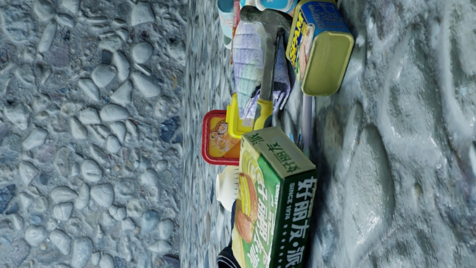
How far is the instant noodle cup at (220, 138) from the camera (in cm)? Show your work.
Edge pixels: (220, 109), (220, 165)
True size ≈ 12.0 cm
Size in the image = 165 - 109 = 56 px
Focal length ≈ 570 px
Distance from the camera = focal length * true size / size in the image = 570 * 12.0 / 56 = 122.1 cm
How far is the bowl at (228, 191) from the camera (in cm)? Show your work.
Edge pixels: (230, 165), (227, 212)
True size ≈ 10.4 cm
Size in the image = sqrt((230 - 227)^2 + (212 - 165)^2) = 47 px
Distance from the camera = focal length * true size / size in the image = 570 * 10.4 / 47 = 126.1 cm
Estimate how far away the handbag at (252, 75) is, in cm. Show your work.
Edge pixels: (239, 21), (254, 118)
True size ≈ 17.5 cm
Size in the image = sqrt((254 - 239)^2 + (118 - 21)^2) = 98 px
Distance from the camera = focal length * true size / size in the image = 570 * 17.5 / 98 = 101.8 cm
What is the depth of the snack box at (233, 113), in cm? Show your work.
Edge pixels: (235, 93), (235, 138)
True size ≈ 8.7 cm
Size in the image = 138 - 93 = 45 px
Distance from the camera = focal length * true size / size in the image = 570 * 8.7 / 45 = 110.2 cm
